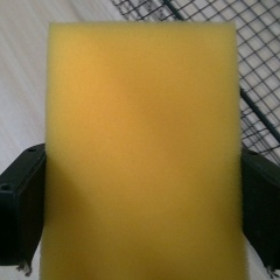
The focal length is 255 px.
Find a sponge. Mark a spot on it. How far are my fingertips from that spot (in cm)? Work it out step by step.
Where the fingertips would meet: pixel (132, 154), depth ≈ 11.2 cm
Sponge: pixel (140, 152), depth ≈ 8.5 cm
Ahead = object depth - fingertip depth = 8.5 - 11.2 = -2.7 cm
Right of the fingertips ≈ 0.0 cm
Down from the fingertips ≈ -0.2 cm
Total distance = √(ahead² + right² + down²) = √((-2.7)² + 0.0² + (-0.2)²) = 2.7 cm
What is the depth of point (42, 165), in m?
0.08
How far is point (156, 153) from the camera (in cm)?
8.5
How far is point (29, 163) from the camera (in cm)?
7.9
